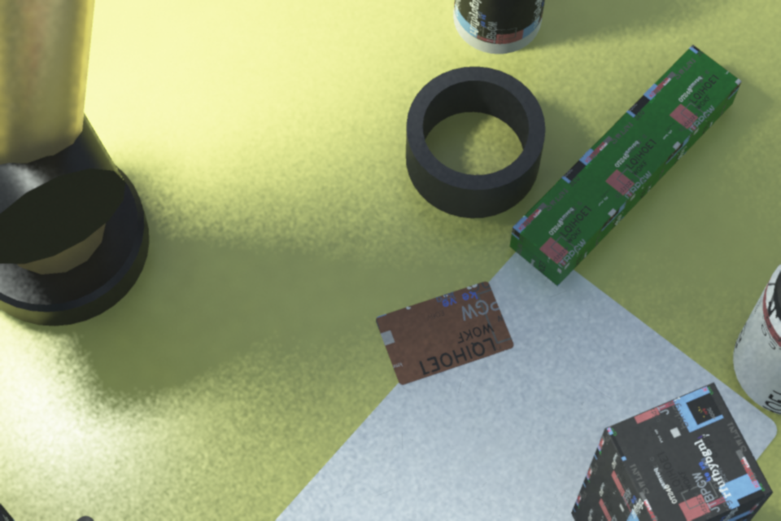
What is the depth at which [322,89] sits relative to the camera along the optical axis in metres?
1.24

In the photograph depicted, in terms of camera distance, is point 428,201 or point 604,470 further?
point 428,201

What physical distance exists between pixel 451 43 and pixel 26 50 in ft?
1.42

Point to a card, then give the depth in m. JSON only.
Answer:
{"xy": [444, 333], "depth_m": 1.165}

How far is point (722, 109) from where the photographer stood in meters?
1.22

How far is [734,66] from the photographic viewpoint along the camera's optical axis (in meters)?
1.25

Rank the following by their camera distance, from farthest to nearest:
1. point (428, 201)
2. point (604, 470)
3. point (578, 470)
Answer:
point (428, 201)
point (578, 470)
point (604, 470)

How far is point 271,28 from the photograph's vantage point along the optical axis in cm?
126.5

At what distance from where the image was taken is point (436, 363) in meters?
1.16

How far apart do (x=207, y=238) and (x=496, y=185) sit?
0.21 m

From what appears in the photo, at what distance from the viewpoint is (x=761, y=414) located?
114.2 centimetres

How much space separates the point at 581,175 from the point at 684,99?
9.9cm

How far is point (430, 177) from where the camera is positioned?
1.17 m

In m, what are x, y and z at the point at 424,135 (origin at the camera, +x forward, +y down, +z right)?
(1.215, -0.092, 0.025)

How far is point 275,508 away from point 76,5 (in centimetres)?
38.9

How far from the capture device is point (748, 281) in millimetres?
1183

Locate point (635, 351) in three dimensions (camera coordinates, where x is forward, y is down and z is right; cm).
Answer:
(116.1, 6.4, 17.3)
